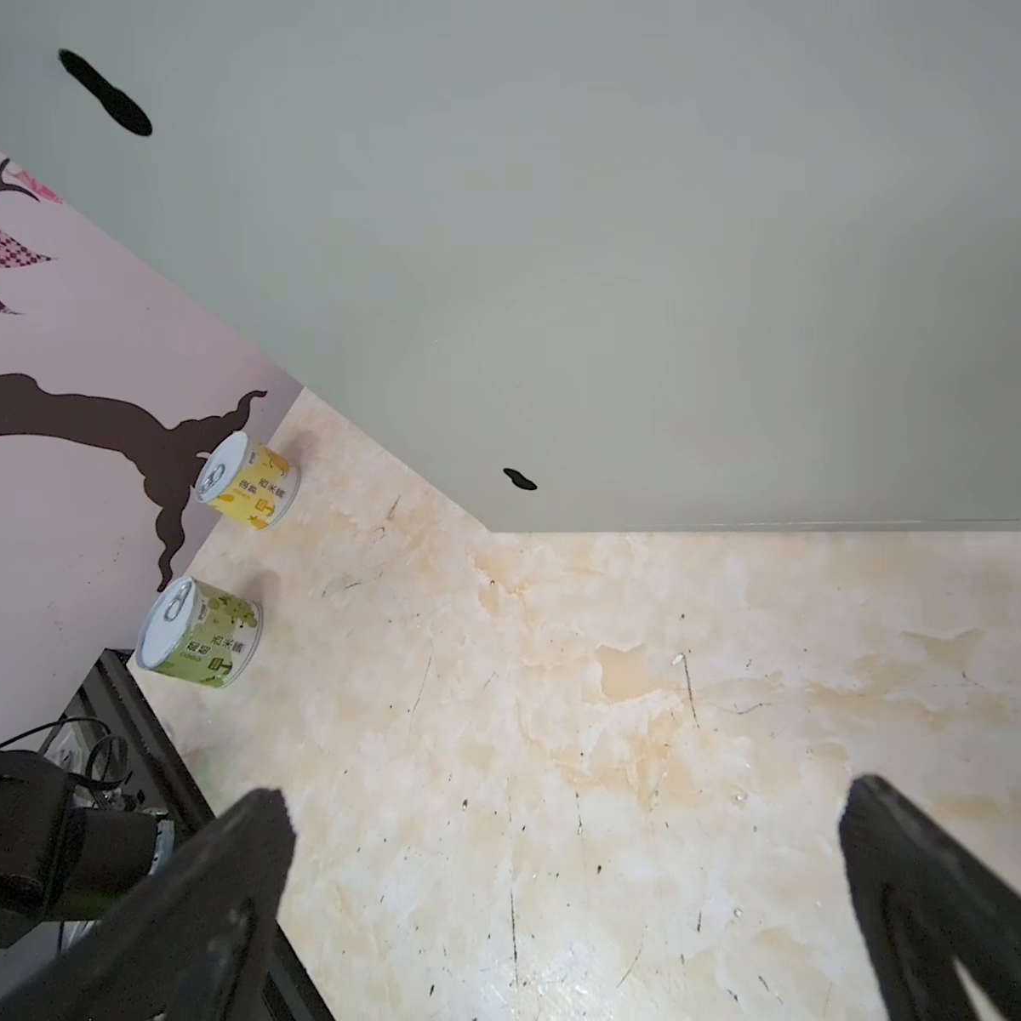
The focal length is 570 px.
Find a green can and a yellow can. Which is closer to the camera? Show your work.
Green can: pixel (204, 625), depth: about 46.9 cm
Yellow can: pixel (249, 480), depth: about 55.1 cm
Depths: 46.9 < 55.1
Closer to the camera: green can
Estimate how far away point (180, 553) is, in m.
0.698
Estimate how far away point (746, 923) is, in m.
0.232
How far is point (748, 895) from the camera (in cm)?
23.6
